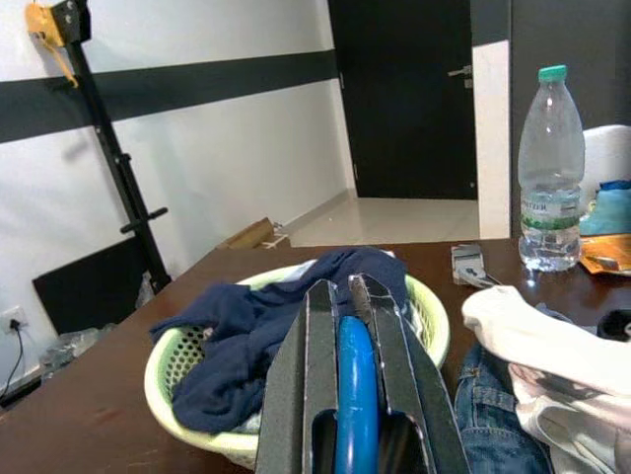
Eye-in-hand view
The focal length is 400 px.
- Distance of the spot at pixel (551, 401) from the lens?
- Its depth is about 26.1 cm.
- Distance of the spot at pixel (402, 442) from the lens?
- Its depth is about 6.6 cm.
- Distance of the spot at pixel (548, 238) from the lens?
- Its depth is about 51.9 cm.
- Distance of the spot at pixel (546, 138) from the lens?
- Its depth is about 48.4 cm.
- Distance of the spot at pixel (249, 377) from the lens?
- Its depth is about 37.1 cm.
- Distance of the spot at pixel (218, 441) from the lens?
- Its depth is about 30.7 cm.
